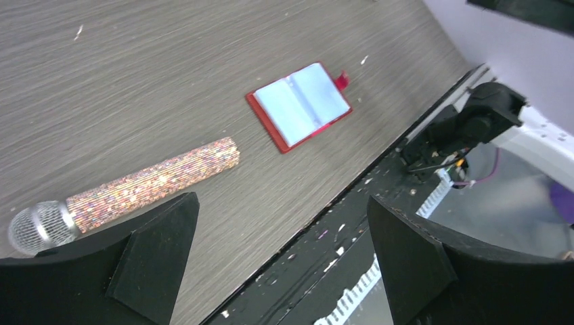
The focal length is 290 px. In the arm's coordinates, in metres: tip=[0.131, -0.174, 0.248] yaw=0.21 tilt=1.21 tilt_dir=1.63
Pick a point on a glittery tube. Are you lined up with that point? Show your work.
Glittery tube: at (98, 206)
Where the gripper would land if it went straight down: (209, 232)
Offset right in the image ≈ -0.115 m
Offset up in the image ≈ 0.019 m
Image right, in the arm's axes = (cos(yaw), sin(yaw)) = (cos(0.21), sin(0.21)) = (0.978, 0.208)
Image up, in the arm's axes = (-sin(yaw), cos(yaw)) = (-0.208, 0.978)
Move = offset right · image right + offset up · image up = -0.115 · (0.978, 0.208) + 0.019 · (-0.208, 0.978) = (-0.116, -0.005) m
Target = tip + move = (0.131, -0.174) + (-0.116, -0.005) = (0.015, -0.179) m
Distance to move = √((-0.116)² + (-0.005)²) = 0.116 m
Lined up (within 0.02 m)? 0.116 ≥ 0.02, so no
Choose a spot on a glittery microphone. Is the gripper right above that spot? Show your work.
Glittery microphone: at (51, 223)
Where the gripper would land if it went straight down: (209, 232)
Offset right in the image ≈ -0.149 m
Offset up in the image ≈ 0.000 m
Image right, in the arm's axes = (cos(yaw), sin(yaw)) = (cos(0.21), sin(0.21)) = (0.978, 0.208)
Image up, in the arm's axes = (-sin(yaw), cos(yaw)) = (-0.208, 0.978)
Move = offset right · image right + offset up · image up = -0.149 · (0.978, 0.208) + 0.000 · (-0.208, 0.978) = (-0.146, -0.031) m
Target = tip + move = (0.131, -0.174) + (-0.146, -0.031) = (-0.015, -0.205) m
Distance to move = √((-0.146)² + (-0.031)²) = 0.149 m
Lined up (within 0.02 m)? 0.149 ≥ 0.02, so no
